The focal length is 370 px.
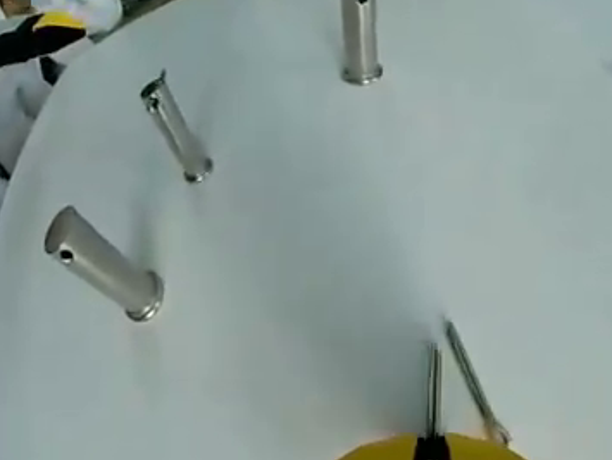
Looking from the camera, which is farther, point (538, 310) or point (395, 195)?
point (395, 195)

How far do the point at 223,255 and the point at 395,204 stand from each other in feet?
0.277

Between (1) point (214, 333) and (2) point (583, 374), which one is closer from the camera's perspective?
(2) point (583, 374)

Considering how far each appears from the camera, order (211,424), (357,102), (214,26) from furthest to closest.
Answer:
(214,26), (357,102), (211,424)

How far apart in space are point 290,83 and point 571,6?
0.328 m

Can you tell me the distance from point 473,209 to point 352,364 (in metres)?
0.088

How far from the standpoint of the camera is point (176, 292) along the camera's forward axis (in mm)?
168

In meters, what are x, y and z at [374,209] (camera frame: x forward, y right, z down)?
(0.166, 0.031, -0.010)

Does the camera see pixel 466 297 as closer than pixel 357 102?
Yes

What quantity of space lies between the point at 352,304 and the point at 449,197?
68 mm

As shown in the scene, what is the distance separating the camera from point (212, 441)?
0.416 feet

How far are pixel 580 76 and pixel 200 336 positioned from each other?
11.56 inches

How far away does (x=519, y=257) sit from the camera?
13.6 centimetres

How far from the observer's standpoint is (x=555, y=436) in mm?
94

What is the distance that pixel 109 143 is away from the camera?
262 mm

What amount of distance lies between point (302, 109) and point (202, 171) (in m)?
0.070

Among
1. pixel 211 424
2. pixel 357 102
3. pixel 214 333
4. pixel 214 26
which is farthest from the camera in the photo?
pixel 214 26

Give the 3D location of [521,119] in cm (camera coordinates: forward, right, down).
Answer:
(18.0, 12.0, -6.9)

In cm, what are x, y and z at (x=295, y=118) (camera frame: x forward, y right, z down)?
(21.5, -0.9, -6.7)

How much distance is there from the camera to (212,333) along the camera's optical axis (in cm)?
15.2

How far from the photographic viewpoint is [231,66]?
273mm

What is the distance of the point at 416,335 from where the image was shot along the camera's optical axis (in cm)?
13.0

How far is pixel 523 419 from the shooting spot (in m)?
0.102
